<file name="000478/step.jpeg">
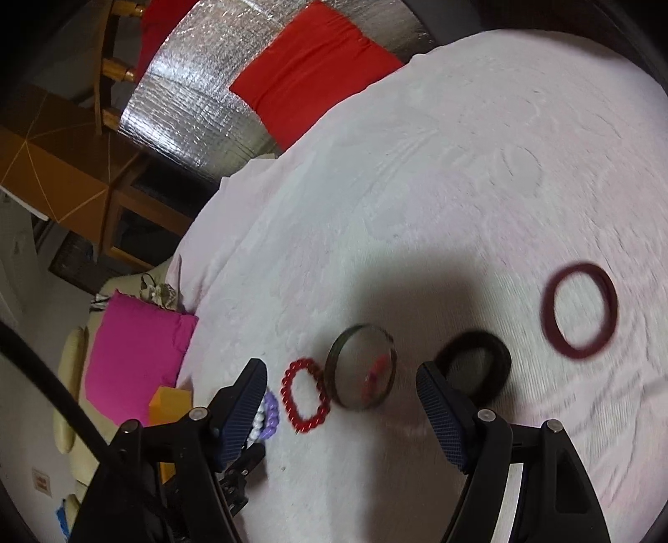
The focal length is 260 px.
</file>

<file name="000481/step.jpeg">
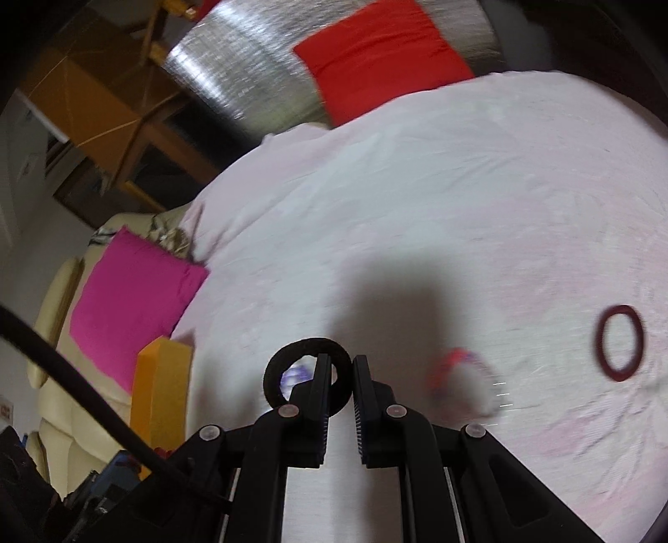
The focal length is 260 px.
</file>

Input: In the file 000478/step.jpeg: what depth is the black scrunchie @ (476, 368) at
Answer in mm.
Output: 125 mm.
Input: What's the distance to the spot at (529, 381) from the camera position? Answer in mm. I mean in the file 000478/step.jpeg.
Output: 101 mm.
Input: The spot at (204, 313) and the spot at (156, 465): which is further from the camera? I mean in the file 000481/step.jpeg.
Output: The spot at (204, 313).
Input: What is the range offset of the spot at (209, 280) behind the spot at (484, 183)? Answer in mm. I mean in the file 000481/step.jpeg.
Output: 300 mm.
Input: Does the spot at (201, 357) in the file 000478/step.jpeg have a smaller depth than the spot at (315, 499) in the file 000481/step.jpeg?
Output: No.
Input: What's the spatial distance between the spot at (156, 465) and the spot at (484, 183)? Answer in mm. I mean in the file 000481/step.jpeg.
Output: 306 mm.
